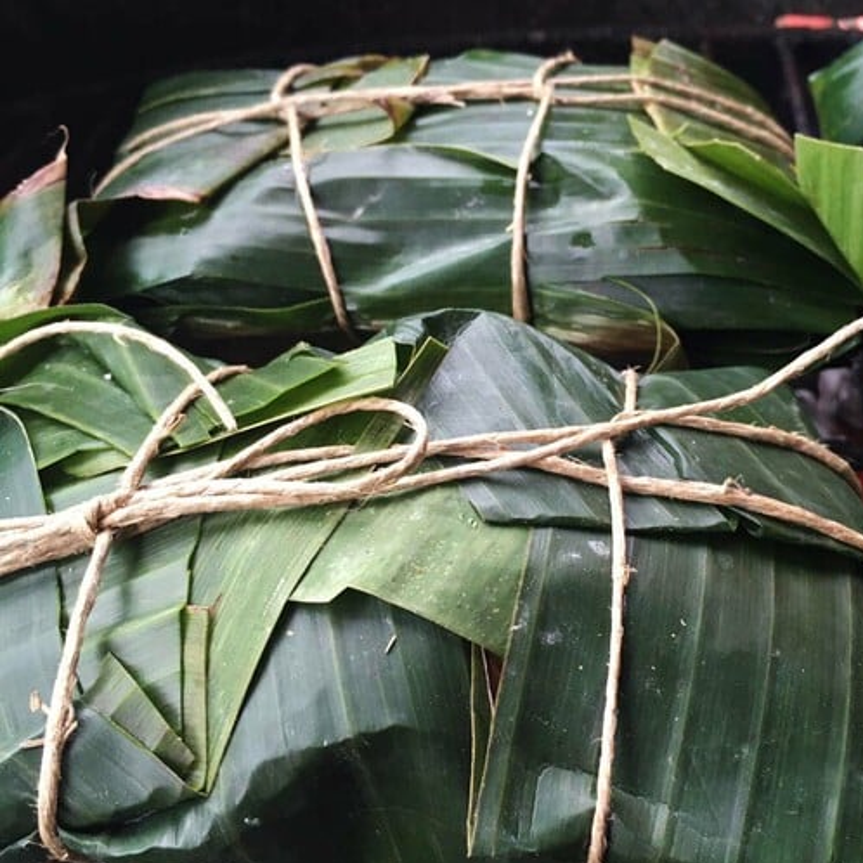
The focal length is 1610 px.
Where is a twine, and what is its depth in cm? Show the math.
Position in the image: (454, 94)
Opposite edges: (101, 182), (766, 115)
Apparent size = √((766 − 101)² + (182 − 115)²) = 668 px
Actual size ≈ 19.2 cm
Depth = focal length × actual size ÷ apparent size = 1610 × 19.2 ÷ 668 = 46.3 cm
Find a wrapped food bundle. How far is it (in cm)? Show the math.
Position in the image: (465, 208)
Opposite edges: (84, 201), (818, 215)
Apparent size = √((818 − 84)² + (215 − 201)²) = 734 px
Actual size ≈ 20.3 cm
Depth = focal length × actual size ÷ apparent size = 1610 × 20.3 ÷ 734 = 44.5 cm
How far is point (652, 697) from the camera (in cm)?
35.9
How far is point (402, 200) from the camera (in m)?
0.44
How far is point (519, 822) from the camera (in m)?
0.35
